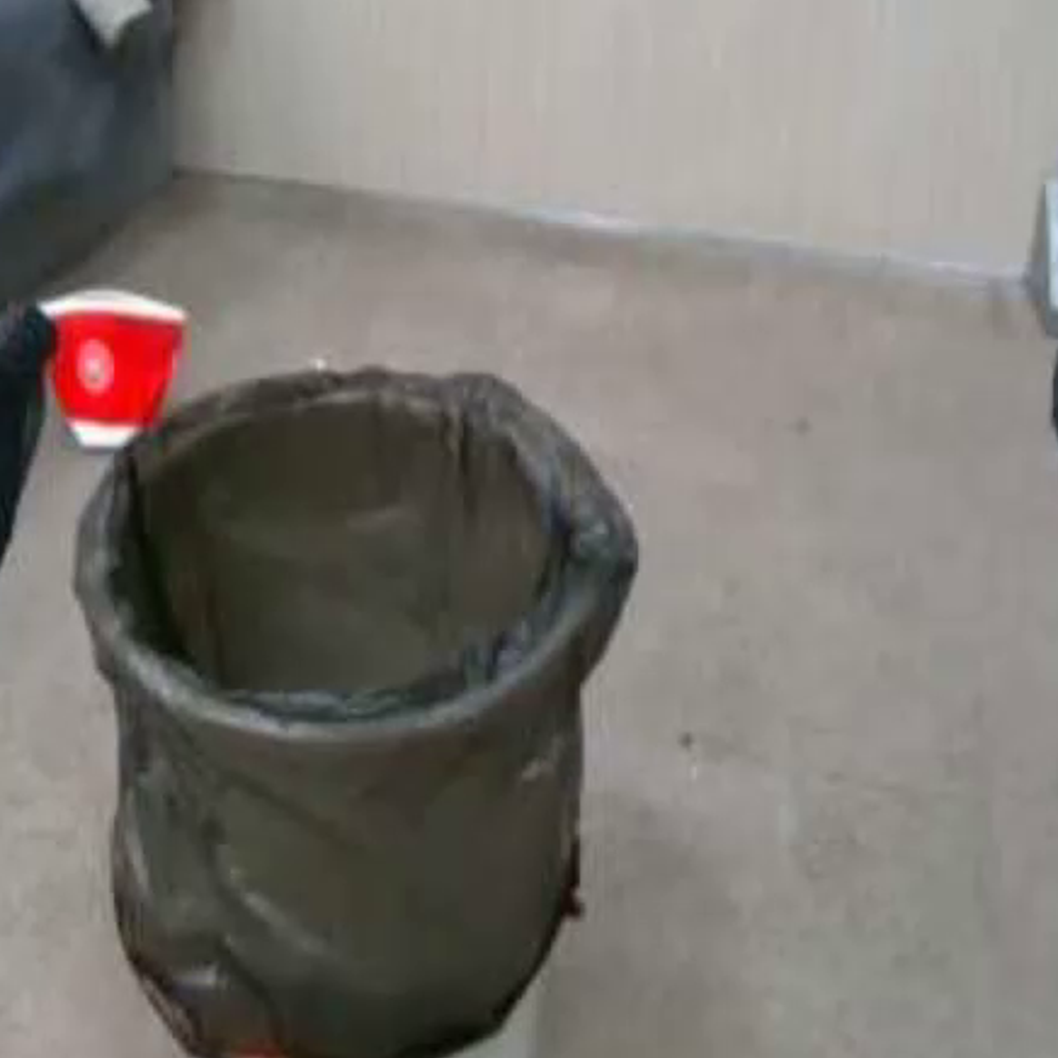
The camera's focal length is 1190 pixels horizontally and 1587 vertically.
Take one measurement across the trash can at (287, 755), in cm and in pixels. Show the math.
True size ≈ 21.1 cm
Opposite edges: (120, 752), (581, 763)
Size in pixels = √((581 - 120)² + (763 - 752)²) = 461 px
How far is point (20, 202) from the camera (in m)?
1.347
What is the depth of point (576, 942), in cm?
73.6
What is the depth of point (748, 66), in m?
1.529
